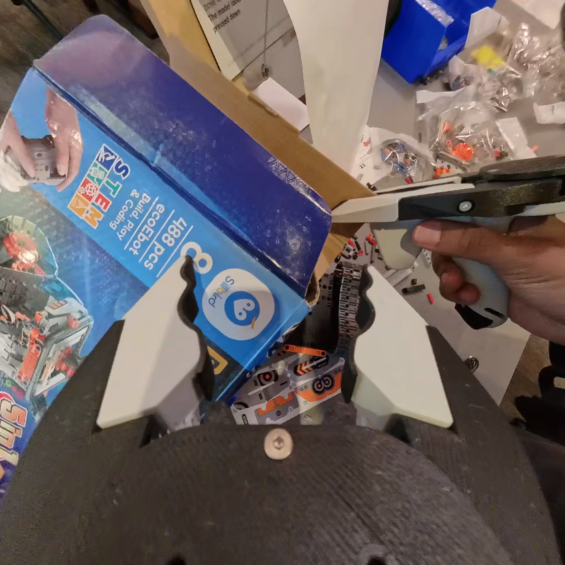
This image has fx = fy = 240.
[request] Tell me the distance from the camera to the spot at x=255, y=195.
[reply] about 12.9 cm
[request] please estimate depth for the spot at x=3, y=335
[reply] about 16.9 cm
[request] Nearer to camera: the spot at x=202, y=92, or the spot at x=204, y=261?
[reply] the spot at x=204, y=261
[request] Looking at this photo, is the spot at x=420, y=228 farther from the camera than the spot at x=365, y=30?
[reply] no
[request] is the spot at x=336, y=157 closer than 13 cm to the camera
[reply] no
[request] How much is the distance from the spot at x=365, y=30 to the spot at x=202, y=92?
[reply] about 20.1 cm
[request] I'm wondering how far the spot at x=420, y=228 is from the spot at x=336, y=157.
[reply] about 18.9 cm
